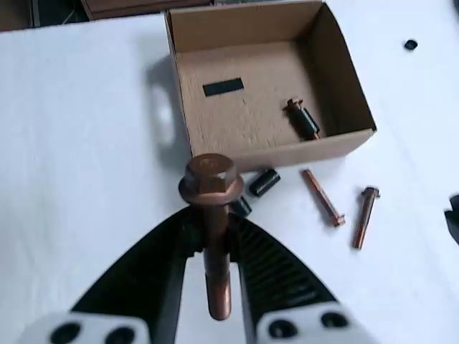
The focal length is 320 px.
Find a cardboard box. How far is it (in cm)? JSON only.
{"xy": [285, 48], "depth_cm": 43.1}
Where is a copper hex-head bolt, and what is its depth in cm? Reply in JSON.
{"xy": [211, 184], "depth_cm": 11.2}
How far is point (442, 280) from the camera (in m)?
0.343
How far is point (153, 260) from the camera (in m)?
0.101
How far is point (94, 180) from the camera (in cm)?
35.2
